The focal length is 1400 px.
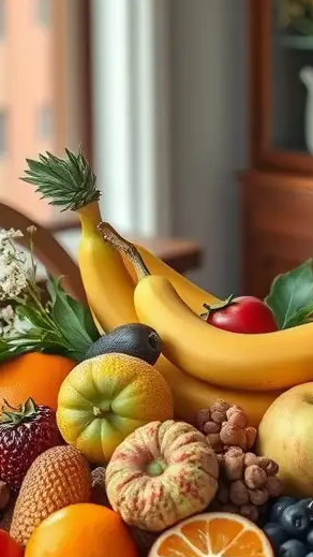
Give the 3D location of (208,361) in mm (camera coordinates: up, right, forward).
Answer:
(-67, 42, 1128)

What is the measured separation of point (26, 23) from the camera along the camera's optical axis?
3414 mm

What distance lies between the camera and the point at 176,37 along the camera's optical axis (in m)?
3.53

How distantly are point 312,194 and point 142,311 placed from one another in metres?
2.22

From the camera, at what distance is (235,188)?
372 cm

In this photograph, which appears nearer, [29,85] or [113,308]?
[113,308]

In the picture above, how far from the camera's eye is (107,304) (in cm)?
122

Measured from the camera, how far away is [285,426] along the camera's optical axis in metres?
1.05

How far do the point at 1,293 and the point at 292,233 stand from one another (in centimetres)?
225

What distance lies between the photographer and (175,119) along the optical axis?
11.7 ft

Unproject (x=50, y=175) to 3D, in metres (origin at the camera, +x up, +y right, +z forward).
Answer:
(0.09, -0.09, 1.18)

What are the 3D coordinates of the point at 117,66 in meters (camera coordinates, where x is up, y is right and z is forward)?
(0.53, -0.10, 3.45)

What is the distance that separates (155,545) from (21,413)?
176 millimetres

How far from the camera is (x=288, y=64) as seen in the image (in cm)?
350

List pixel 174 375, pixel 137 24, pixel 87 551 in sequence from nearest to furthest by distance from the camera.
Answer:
pixel 87 551 → pixel 174 375 → pixel 137 24

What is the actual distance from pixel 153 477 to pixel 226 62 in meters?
2.76

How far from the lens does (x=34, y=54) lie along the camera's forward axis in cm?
344

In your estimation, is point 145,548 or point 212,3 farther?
point 212,3

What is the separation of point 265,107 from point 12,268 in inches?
92.7

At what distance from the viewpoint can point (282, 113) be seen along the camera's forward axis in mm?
3506

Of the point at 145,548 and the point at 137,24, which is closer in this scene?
the point at 145,548

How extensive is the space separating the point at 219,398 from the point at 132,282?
0.16 metres

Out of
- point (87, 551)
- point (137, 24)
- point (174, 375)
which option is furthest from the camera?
point (137, 24)
